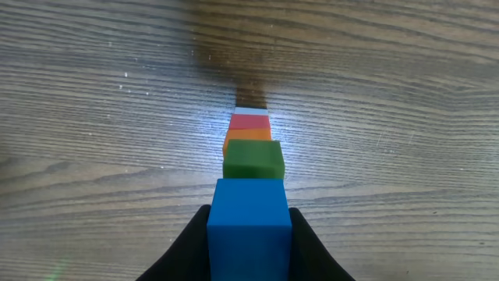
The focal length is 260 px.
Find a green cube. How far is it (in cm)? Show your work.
Position in the image: (253, 159)
Opposite edges: (224, 158), (283, 159)
Size in the image = sqrt((283 - 224)^2 + (159 - 158)^2) = 59 px
Actual size ≈ 2.6 cm
Depth = focal length * actual size / size in the image = 260 * 2.6 / 59 = 11.5 cm
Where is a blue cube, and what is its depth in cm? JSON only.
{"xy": [249, 226], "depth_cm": 7.5}
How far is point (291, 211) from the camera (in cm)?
8.6
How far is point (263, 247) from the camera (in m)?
0.08
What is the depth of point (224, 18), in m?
0.18
